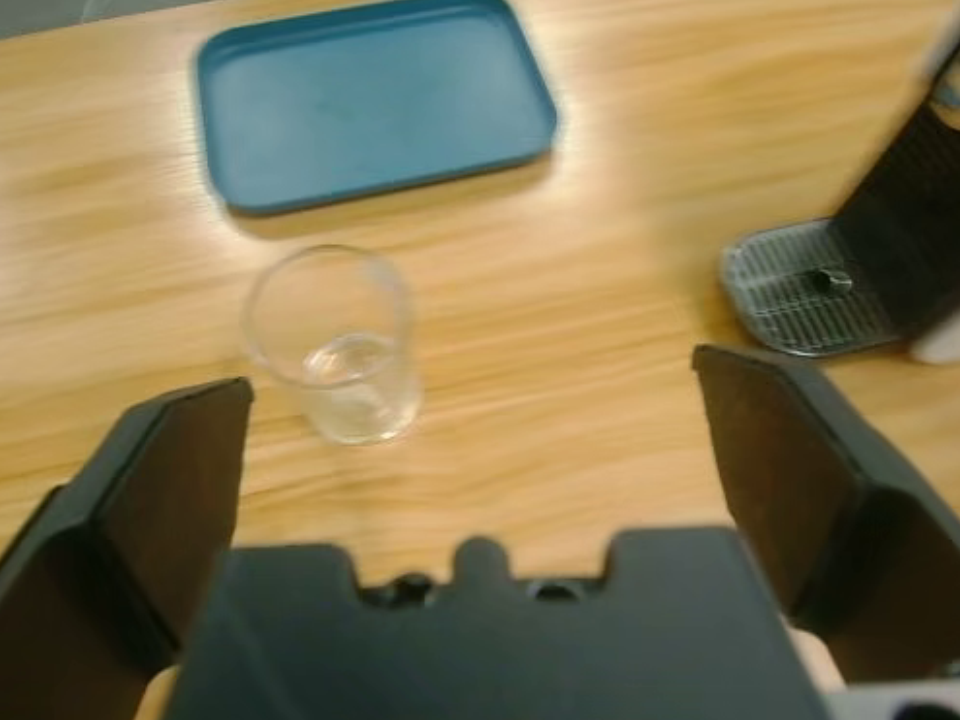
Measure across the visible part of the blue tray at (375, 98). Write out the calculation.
Actual size: about 23.7 cm
Edges: (204, 130), (535, 65)
Size in the image = sqrt((535 - 204)^2 + (130 - 65)^2) = 337 px
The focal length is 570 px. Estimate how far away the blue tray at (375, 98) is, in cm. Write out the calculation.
Distance = focal length * actual size / size in the image = 570 * 23.7 / 337 = 40.1 cm
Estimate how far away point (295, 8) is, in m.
0.439
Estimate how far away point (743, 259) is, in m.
0.328
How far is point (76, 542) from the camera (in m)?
0.072
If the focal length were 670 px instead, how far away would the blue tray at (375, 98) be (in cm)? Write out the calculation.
Distance = focal length * actual size / size in the image = 670 * 23.7 / 337 = 47.1 cm
